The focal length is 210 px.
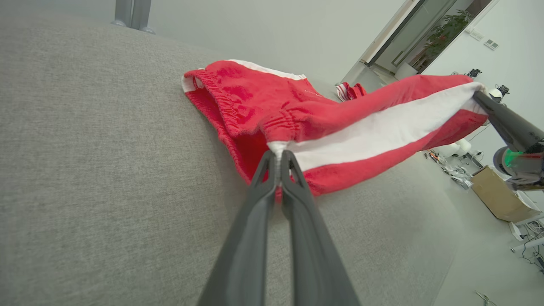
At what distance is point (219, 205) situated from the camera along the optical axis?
0.159m

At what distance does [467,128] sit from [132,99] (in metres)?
0.373

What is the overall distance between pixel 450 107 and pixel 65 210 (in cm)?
33.7

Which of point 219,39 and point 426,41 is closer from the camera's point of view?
point 219,39

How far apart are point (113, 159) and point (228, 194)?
3.39 inches

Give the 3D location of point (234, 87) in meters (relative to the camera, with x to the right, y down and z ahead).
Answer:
(-0.038, -0.058, 0.209)

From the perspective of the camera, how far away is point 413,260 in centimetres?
25.4

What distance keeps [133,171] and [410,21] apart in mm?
4703

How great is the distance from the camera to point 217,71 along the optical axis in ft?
0.711

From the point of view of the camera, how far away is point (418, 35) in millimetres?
3798

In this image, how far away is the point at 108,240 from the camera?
11.2cm

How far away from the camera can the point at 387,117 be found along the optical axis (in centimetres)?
18.7

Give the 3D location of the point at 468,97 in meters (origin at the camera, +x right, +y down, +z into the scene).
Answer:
(0.231, -0.056, 0.233)

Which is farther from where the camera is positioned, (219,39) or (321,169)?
(219,39)

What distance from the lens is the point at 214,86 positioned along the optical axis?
20.4 centimetres

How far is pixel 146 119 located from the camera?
176mm

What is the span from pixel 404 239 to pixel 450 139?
14.0cm

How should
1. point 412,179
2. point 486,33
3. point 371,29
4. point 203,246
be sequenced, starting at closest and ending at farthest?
point 203,246
point 412,179
point 371,29
point 486,33

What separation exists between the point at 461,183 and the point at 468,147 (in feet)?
2.254

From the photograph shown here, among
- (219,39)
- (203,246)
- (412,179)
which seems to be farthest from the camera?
(219,39)

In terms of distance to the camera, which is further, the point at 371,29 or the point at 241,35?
the point at 371,29

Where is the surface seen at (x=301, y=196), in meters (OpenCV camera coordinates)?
(0.011, 0.019, 0.077)

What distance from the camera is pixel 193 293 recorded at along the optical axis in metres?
0.118
